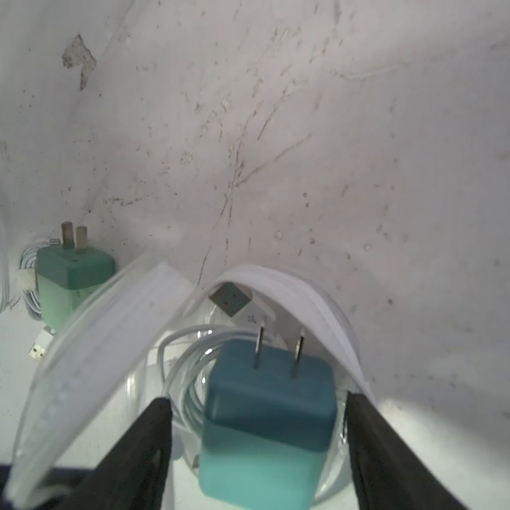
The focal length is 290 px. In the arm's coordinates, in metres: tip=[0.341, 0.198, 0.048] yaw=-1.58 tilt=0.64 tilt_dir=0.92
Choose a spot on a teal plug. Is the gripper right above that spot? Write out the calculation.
Teal plug: pixel (270, 409)
Where the gripper would land: (257, 412)
Gap right in the picture ≈ 0.006 m
Gap up in the picture ≈ 0.004 m
Picture right, in the arm's axes = (cos(yaw), sin(yaw)) = (cos(-1.58), sin(-1.58)) = (-0.009, -1.000)
Picture up, in the arm's axes = (-sin(yaw), cos(yaw)) = (1.000, -0.009)
Move = gap right × picture right + gap up × picture up = 0.006 × (-0.009, -1.000) + 0.004 × (1.000, -0.009) = (0.004, -0.006) m
Goal = tip + move = (0.341, 0.198) + (0.004, -0.006) = (0.345, 0.192) m
Distance to move = √(0.004² + (-0.006)²) = 0.007 m
Lined up (within 0.02 m)? 0.007 < 0.02, so yes
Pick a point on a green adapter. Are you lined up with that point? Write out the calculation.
Green adapter: pixel (75, 268)
Where the gripper would land: (257, 412)
Gap right in the picture ≈ -0.118 m
Gap up in the picture ≈ 0.034 m
Picture right, in the arm's axes = (cos(yaw), sin(yaw)) = (cos(-1.58), sin(-1.58)) = (-0.009, -1.000)
Picture up, in the arm's axes = (-sin(yaw), cos(yaw)) = (1.000, -0.009)
Move = gap right × picture right + gap up × picture up = -0.118 × (-0.009, -1.000) + 0.034 × (1.000, -0.009) = (0.035, 0.118) m
Goal = tip + move = (0.341, 0.198) + (0.035, 0.118) = (0.376, 0.316) m
Distance to move = √(0.035² + 0.118²) = 0.123 m
Lined up (within 0.02 m)? 0.123 ≥ 0.02, so no
